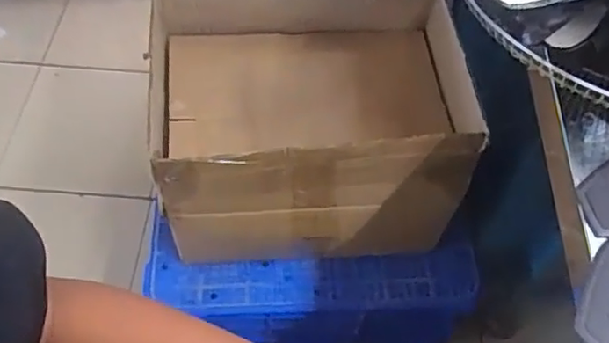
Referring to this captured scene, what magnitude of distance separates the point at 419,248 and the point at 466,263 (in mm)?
83

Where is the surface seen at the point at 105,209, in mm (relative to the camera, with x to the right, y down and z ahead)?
(-493, 95, 1447)

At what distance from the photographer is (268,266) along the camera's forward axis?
3.330 feet

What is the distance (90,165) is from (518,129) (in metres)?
1.216

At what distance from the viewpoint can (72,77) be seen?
5.418 feet

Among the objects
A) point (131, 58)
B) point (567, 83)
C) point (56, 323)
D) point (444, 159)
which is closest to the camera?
point (56, 323)

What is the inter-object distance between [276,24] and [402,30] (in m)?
0.202

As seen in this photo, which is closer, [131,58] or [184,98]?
[184,98]

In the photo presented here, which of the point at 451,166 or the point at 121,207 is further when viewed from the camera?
the point at 121,207

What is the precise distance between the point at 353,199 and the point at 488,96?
27.6 cm

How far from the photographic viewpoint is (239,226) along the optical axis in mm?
889

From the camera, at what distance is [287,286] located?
101.6cm

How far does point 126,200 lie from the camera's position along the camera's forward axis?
1442mm

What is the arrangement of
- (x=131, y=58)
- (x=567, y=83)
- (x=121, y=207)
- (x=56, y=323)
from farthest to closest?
(x=131, y=58)
(x=121, y=207)
(x=567, y=83)
(x=56, y=323)

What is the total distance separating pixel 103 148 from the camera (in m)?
1.666

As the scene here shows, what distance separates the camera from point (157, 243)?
0.998 meters

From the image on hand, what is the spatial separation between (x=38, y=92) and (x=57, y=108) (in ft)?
0.230

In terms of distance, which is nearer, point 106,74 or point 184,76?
point 184,76

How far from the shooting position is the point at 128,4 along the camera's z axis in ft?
5.663

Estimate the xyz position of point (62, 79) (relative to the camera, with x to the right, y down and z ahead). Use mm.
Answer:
(-689, -262, 1652)

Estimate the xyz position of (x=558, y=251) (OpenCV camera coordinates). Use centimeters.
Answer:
(44.6, 14.1, 103.5)

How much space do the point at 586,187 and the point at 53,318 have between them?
0.455 metres

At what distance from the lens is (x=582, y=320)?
473mm
